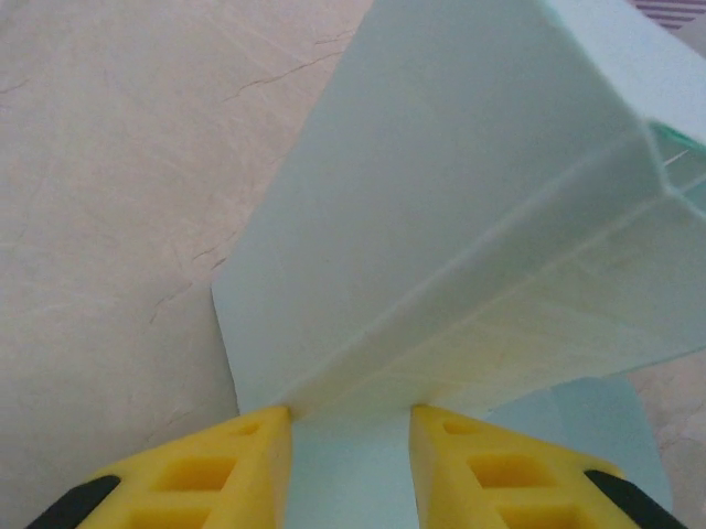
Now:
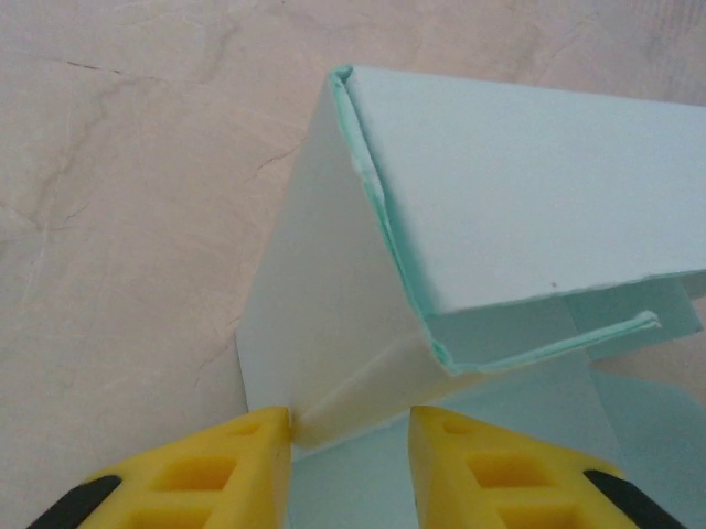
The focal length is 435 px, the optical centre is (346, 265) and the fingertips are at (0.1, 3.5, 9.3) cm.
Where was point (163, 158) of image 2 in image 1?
[130, 48]
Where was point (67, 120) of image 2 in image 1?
out of view
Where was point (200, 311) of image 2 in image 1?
[162, 237]
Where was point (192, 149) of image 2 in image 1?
[166, 47]
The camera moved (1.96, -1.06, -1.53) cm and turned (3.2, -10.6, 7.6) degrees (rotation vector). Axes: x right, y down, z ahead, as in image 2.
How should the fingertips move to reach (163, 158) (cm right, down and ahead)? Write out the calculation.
Match in image 1: (130, 48)
Lens distortion: small
With the camera's turn undone = (130, 48) rotated by (-3.2, 10.6, -7.6) degrees = (204, 114)
Parallax in y = 114 - 158 = -44 px
Pixels from centre = 114 - 265 = -151 px
Depth = (focal length * move down - pixels from centre * move ahead) / parallax = (435 * (-1.06) - (-151) * (-1.53)) / (-44) = (-461.1 - 231.03) / (-44) = -692.13 / (-44) = 15.7 cm
Right of the camera = (x - centre x) * depth / focal length = (163 - 346) * 15.7 / 435 = -6.6 cm
Down from the camera = (y - centre y) * depth / focal length = (158 - 265) * 15.7 / 435 = -3.9 cm
Offset = (right, down, depth) - fingertips = (-6.6, -3.9, 15.7) - (0.1, 3.5, 9.3) = (-6.7, -7.4, 6.4) cm
Between the fingers? no
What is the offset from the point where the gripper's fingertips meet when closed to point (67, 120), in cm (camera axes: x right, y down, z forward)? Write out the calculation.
Match in image 1: out of view, so can't triangulate
Depth: about 14.9 cm
Right of the camera: about -9.7 cm
Down from the camera: about -5.1 cm
Offset = (right, down, depth) - fingertips = (-9.7, -5.1, 14.9) - (0.1, 3.5, 9.3) = (-9.8, -8.6, 5.6) cm
Between the fingers? no
